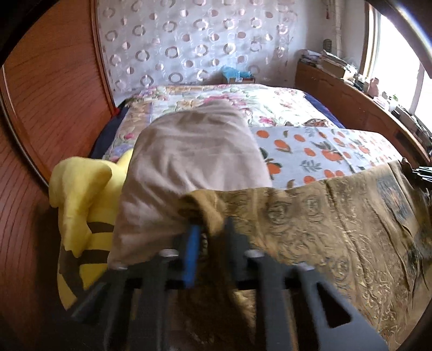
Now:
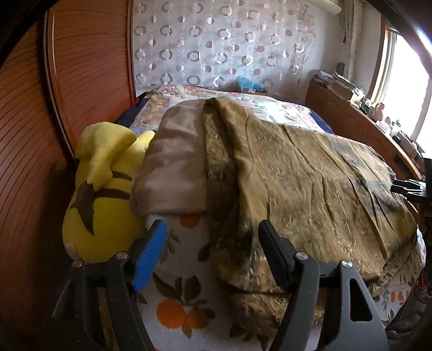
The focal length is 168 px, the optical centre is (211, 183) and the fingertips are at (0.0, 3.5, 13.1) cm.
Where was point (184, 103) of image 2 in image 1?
[161, 120]
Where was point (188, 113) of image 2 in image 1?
[167, 142]
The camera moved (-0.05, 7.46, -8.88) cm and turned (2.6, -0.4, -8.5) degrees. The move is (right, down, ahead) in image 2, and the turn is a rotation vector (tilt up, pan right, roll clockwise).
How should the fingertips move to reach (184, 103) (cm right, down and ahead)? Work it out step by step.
Match in image 1: (161, 120)
Lens distortion: too large to triangulate
Estimated depth: about 30.2 cm
Right of the camera: about -5.4 cm
Down from the camera: about -15.8 cm
From the fingertips = (right, down, depth) - fingertips = (-5.4, -15.8, 30.2) - (0.0, 3.5, 13.1) = (-5.4, -19.3, 17.1) cm
Between the fingers? no
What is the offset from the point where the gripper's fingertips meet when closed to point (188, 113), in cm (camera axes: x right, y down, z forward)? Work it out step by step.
Match in image 1: (167, 142)
Lens distortion: too large to triangulate
Estimated depth: about 26.2 cm
Right of the camera: about -3.8 cm
Down from the camera: about -11.6 cm
From the fingertips = (right, down, depth) - fingertips = (-3.8, -11.6, 26.2) - (0.0, 3.5, 13.1) = (-3.8, -15.1, 13.1) cm
Between the fingers? no
